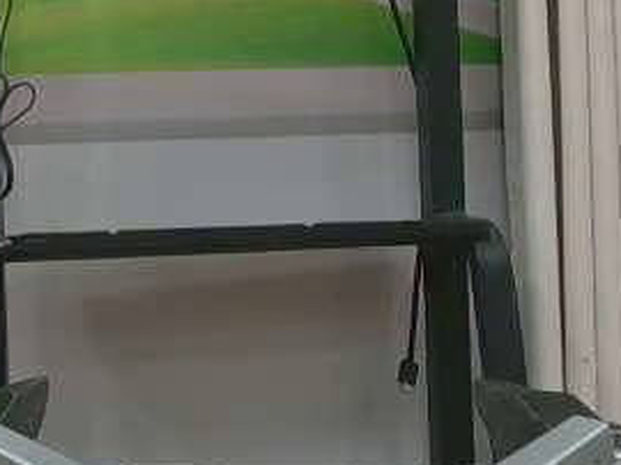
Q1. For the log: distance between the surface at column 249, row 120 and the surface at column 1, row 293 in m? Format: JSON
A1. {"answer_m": 0.365}

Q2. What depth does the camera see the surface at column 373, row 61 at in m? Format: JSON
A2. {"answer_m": 1.132}

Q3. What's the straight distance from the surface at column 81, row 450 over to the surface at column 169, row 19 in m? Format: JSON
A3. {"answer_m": 0.533}

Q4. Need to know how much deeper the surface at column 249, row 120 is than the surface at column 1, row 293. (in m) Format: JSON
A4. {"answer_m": 0.165}

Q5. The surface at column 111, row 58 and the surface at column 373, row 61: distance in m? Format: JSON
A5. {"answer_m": 0.326}

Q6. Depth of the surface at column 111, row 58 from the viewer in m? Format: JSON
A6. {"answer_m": 1.067}

